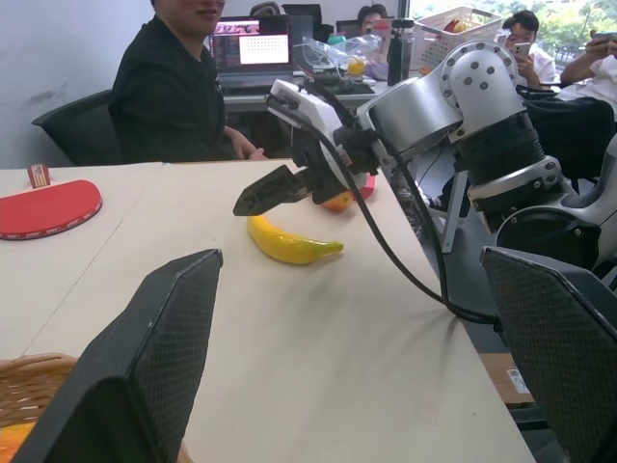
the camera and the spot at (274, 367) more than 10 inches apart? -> yes
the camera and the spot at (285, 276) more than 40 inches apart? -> no
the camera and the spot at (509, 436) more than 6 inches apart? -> yes
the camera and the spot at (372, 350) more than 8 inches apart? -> yes
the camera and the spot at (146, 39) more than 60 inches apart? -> no
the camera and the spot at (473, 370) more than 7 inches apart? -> yes
